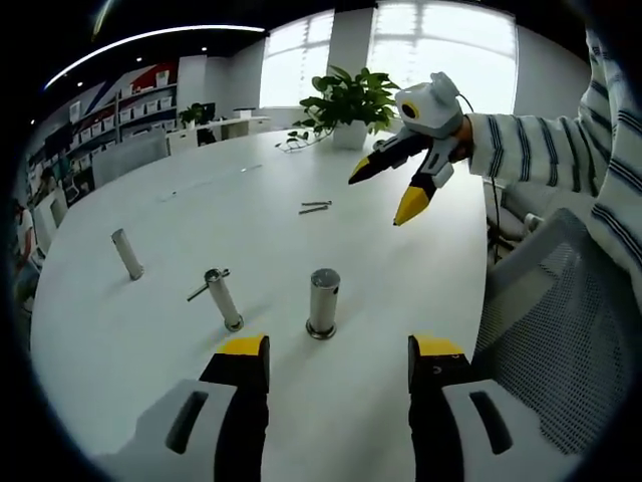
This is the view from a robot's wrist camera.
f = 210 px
The way the plant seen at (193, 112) must go, vertically in the frame, to land at the short silver cylindrical metal pin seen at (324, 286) is down.
In this picture, the short silver cylindrical metal pin is positioned, with respect to the plant, to the right.
toward the plant, the camera-relative depth direction for the short silver cylindrical metal pin: farther
